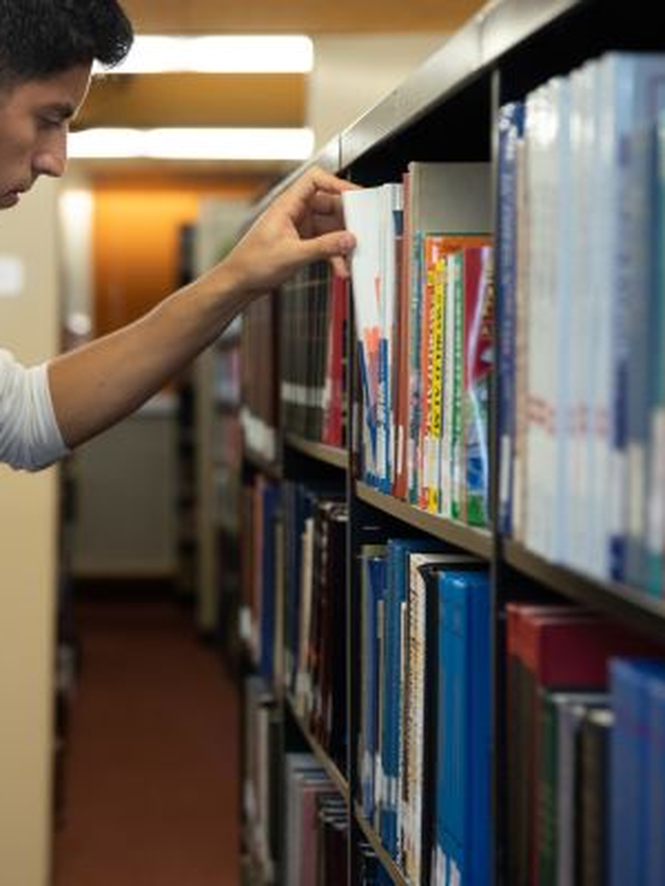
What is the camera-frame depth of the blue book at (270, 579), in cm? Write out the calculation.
Edge pixels: (270, 481), (267, 677)
Real size across the view ≈ 35.5 cm
Size in pixels = √((270 - 267)² + (677 - 481)²) = 196 px
Focal length ≈ 1600 px
Depth = focal length × real size / size in pixels = 1600 × 35.5 / 196 = 289.8 cm
